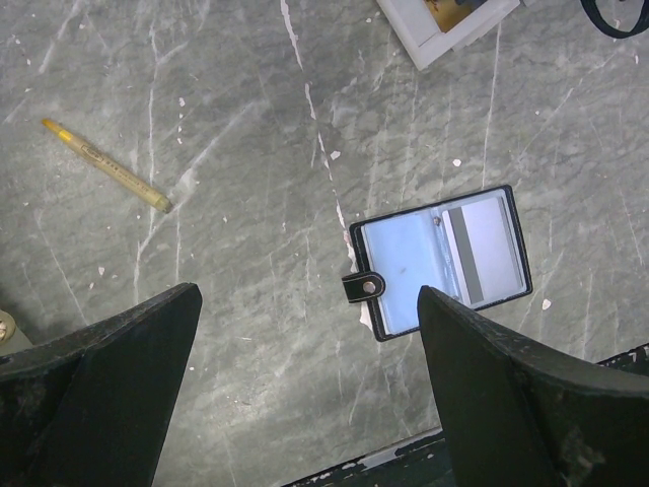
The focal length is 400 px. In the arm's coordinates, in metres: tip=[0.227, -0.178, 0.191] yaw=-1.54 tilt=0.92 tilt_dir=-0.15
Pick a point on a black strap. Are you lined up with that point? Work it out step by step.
Black strap: at (602, 25)
Spot straight below the gripper: (280, 276)
Gap right in the picture ≈ 0.315 m
Gap up in the picture ≈ 0.241 m
Picture right, in the arm's axes = (cos(yaw), sin(yaw)) = (cos(-1.54), sin(-1.54)) = (0.031, -1.000)
Picture up, in the arm's axes = (-sin(yaw), cos(yaw)) = (1.000, 0.031)
Move = gap right × picture right + gap up × picture up = 0.315 × (0.031, -1.000) + 0.241 × (1.000, 0.031) = (0.251, -0.308) m
Goal = tip + move = (0.227, -0.178) + (0.251, -0.308) = (0.478, -0.486) m
Length of the move = √(0.251² + (-0.308)²) = 0.397 m
Lined up (within 0.02 m)? 0.397 ≥ 0.02, so no
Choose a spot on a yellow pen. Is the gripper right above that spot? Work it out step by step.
Yellow pen: at (75, 142)
Spot straight below the gripper: (280, 276)
Gap right in the picture ≈ -0.152 m
Gap up in the picture ≈ 0.101 m
Picture right, in the arm's axes = (cos(yaw), sin(yaw)) = (cos(-1.54), sin(-1.54)) = (0.031, -1.000)
Picture up, in the arm's axes = (-sin(yaw), cos(yaw)) = (1.000, 0.031)
Move = gap right × picture right + gap up × picture up = -0.152 × (0.031, -1.000) + 0.101 × (1.000, 0.031) = (0.096, 0.155) m
Goal = tip + move = (0.227, -0.178) + (0.096, 0.155) = (0.323, -0.023) m
Length of the move = √(0.096² + 0.155²) = 0.182 m
Lined up (within 0.02 m)? 0.182 ≥ 0.02, so no
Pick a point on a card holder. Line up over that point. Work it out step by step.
Card holder: at (458, 246)
Spot straight below the gripper: (280, 276)
Gap right in the picture ≈ 0.155 m
Gap up in the picture ≈ 0.025 m
Picture right, in the arm's axes = (cos(yaw), sin(yaw)) = (cos(-1.54), sin(-1.54)) = (0.031, -1.000)
Picture up, in the arm's axes = (-sin(yaw), cos(yaw)) = (1.000, 0.031)
Move = gap right × picture right + gap up × picture up = 0.155 × (0.031, -1.000) + 0.025 × (1.000, 0.031) = (0.030, -0.154) m
Goal = tip + move = (0.227, -0.178) + (0.030, -0.154) = (0.257, -0.332) m
Length of the move = √(0.030² + (-0.154)²) = 0.157 m
Already lined up (within 0.02 m)? 0.157 ≥ 0.02, so no
